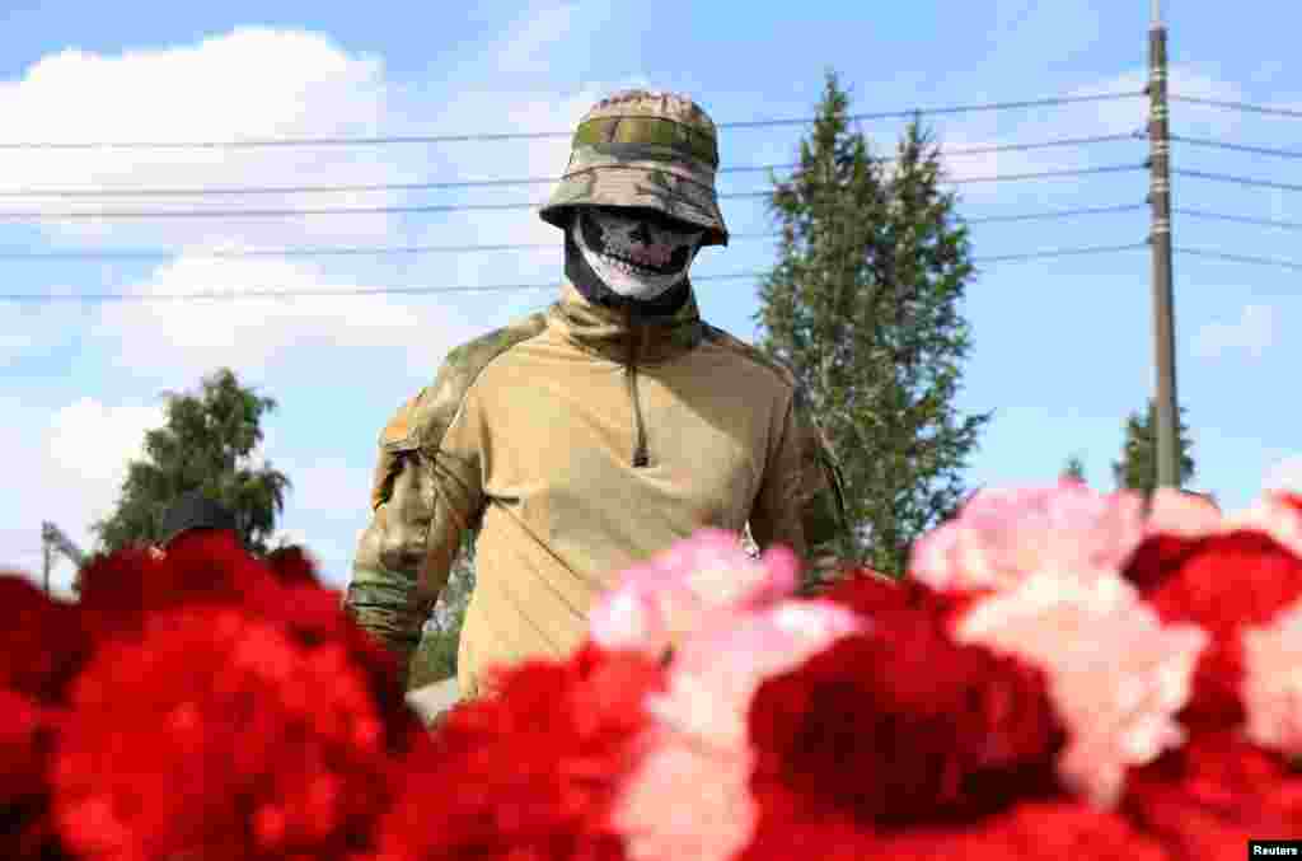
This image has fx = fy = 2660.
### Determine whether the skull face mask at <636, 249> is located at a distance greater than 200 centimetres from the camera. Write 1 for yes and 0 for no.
1

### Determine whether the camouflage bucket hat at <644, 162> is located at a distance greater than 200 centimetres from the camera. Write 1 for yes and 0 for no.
1

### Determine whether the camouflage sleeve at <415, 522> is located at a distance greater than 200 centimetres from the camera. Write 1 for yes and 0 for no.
1

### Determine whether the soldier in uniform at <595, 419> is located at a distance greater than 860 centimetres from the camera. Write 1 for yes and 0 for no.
0

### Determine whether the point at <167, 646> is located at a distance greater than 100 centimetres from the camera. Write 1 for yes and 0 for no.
1

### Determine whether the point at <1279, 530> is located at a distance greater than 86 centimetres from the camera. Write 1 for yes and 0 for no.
1

